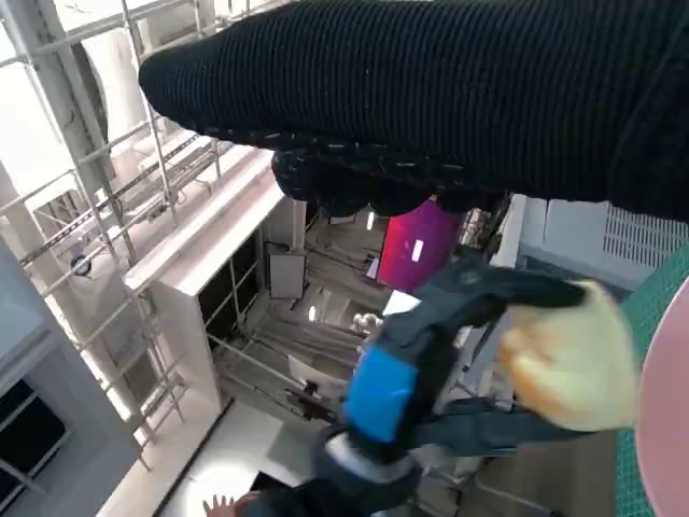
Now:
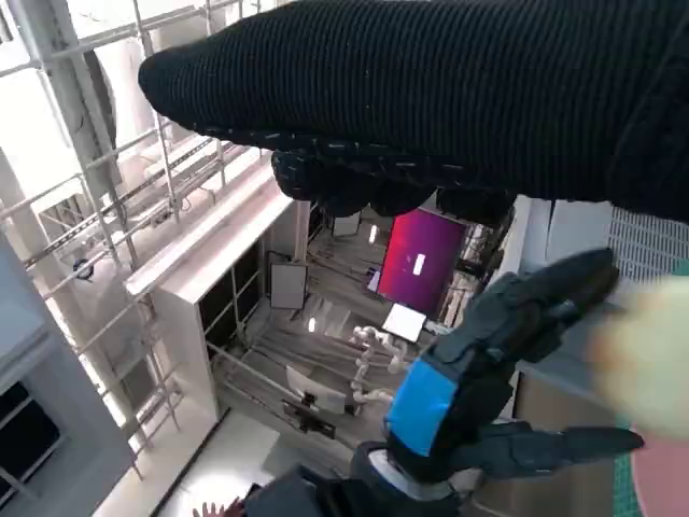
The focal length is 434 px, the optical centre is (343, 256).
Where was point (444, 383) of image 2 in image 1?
moved
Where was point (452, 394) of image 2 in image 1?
moved
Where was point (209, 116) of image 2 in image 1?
on the gripper
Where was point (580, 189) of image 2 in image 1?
on the gripper
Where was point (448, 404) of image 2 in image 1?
moved
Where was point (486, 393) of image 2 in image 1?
moved
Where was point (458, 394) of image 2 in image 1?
moved
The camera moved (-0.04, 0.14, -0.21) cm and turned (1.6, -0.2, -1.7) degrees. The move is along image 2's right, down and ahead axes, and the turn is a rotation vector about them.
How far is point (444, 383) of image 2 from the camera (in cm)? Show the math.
Match in image 1: it moved, so can't triangulate
Depth ≈ 22.1 cm
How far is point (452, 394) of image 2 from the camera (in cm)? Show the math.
Match in image 1: it moved, so can't triangulate
Depth ≈ 21.9 cm
